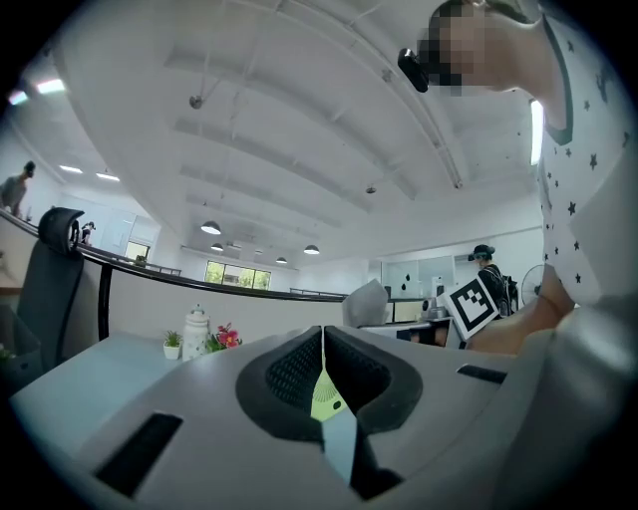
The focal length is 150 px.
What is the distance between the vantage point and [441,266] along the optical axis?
3867 mm

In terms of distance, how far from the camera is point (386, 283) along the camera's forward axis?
17.329 ft

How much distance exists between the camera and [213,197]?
3880 millimetres

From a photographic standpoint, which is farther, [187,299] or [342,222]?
[342,222]

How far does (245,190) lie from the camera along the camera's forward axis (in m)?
3.691

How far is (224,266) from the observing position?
17.146ft

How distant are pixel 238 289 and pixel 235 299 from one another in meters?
0.053

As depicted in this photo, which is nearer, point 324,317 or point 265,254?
point 324,317

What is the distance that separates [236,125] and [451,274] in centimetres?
628.0

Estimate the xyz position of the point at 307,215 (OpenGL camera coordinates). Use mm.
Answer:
(-387, 1183, -4737)

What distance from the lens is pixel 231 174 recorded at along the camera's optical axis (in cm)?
324.8

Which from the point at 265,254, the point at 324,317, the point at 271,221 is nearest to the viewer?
the point at 324,317

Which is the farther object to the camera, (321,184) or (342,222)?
(342,222)

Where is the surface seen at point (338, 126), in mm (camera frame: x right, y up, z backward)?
(303, 2040, -1997)

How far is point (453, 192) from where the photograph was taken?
269.9 centimetres

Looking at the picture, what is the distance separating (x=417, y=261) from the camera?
456.4 centimetres

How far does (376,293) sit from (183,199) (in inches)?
226.25

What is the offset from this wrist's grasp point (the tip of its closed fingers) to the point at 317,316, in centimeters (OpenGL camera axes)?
(-1.9, -28.9, -66.0)

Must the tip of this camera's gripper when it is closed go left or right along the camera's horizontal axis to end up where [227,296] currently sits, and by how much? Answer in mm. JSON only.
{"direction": "left", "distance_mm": 386}

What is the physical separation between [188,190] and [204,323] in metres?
5.132

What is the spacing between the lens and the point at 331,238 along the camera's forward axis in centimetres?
592.1

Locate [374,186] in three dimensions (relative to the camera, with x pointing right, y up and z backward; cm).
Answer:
(134.7, 162.3, -342.4)

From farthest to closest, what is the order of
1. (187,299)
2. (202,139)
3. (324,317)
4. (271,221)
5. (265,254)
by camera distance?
1. (265,254)
2. (271,221)
3. (202,139)
4. (324,317)
5. (187,299)

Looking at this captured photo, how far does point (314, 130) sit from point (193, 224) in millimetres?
5688

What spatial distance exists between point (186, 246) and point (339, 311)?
21.632ft

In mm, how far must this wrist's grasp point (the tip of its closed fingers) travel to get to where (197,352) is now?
480

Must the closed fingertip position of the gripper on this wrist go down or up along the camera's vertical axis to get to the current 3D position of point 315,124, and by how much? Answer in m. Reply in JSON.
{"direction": "up", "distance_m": 2.089}
